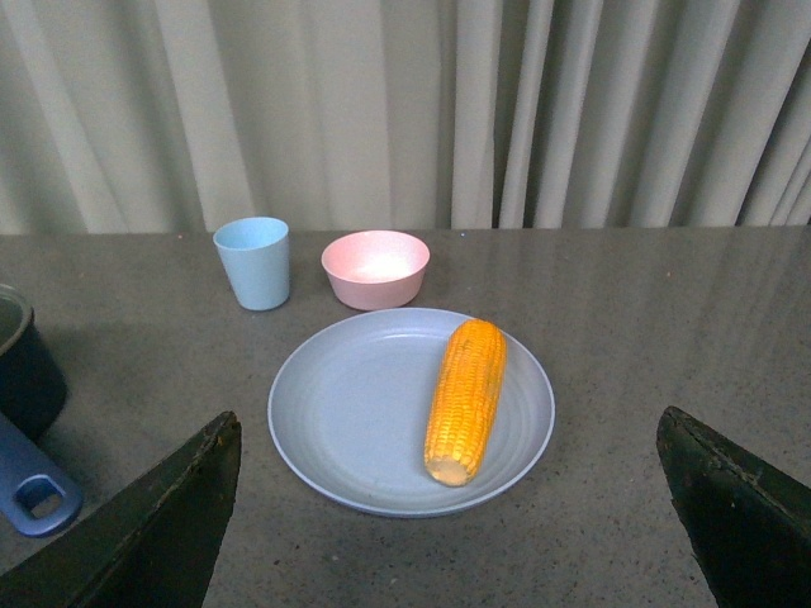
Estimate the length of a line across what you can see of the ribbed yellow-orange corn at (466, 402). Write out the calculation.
True size ≈ 4.7 cm
Edges: (433, 395), (495, 409)
Size in pixels = √((495 - 433)² + (409 - 395)²) = 64 px
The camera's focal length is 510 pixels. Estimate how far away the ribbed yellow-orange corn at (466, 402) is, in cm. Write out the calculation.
Distance from the camera = focal length · true size / size in pixels = 510 · 4.7 / 64 = 37.5 cm
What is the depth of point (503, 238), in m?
0.699
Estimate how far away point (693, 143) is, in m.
0.659
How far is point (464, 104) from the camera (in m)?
0.620
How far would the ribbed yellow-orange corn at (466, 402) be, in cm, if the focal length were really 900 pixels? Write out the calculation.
Distance from the camera = focal length · true size / size in pixels = 900 · 4.7 / 64 = 66.1 cm
